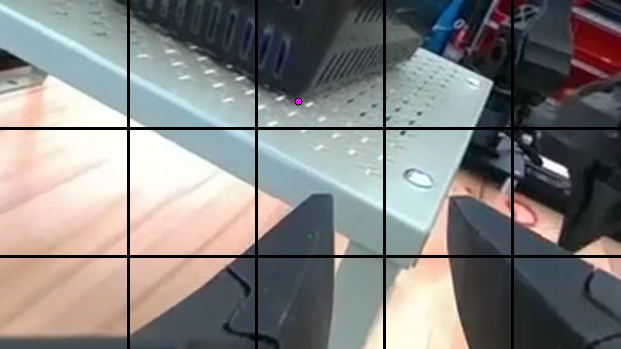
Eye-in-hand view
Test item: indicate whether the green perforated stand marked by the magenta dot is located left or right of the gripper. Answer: Left, as far as I can tell.
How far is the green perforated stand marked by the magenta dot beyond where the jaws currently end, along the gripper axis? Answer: 3.8 inches forward.
